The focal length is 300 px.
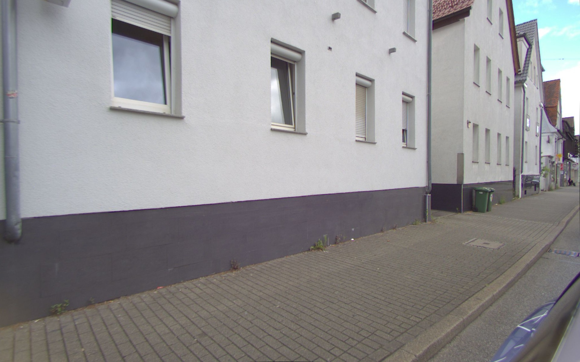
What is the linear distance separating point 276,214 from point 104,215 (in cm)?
244

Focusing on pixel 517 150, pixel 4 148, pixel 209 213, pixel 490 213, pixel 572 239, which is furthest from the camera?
pixel 517 150

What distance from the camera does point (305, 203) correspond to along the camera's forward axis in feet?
17.5

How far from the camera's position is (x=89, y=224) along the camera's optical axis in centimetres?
311

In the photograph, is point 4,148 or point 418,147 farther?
point 418,147

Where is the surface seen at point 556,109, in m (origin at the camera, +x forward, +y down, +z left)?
(32.88, -7.13, -29.61)

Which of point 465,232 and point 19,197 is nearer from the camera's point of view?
point 19,197

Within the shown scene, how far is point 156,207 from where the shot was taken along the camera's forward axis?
3565 millimetres

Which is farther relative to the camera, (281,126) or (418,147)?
(418,147)

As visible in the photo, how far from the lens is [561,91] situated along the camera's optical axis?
3359 cm

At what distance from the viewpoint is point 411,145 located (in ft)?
27.0

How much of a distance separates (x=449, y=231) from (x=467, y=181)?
16.5ft

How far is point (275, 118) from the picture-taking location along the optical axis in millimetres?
5983

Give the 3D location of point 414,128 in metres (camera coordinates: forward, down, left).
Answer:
(8.57, -1.34, -3.67)

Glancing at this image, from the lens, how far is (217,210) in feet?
13.6

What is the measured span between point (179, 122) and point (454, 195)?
1092cm

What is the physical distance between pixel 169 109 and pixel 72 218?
1683 millimetres

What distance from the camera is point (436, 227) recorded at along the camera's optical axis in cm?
784

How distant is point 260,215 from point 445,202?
31.5 feet

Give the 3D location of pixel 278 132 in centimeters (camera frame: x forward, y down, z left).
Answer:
(492, -71, 13)

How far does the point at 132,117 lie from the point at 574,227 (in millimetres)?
11628

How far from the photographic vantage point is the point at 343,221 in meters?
6.13

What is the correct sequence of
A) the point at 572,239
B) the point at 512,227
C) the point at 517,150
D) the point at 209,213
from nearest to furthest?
the point at 209,213, the point at 572,239, the point at 512,227, the point at 517,150
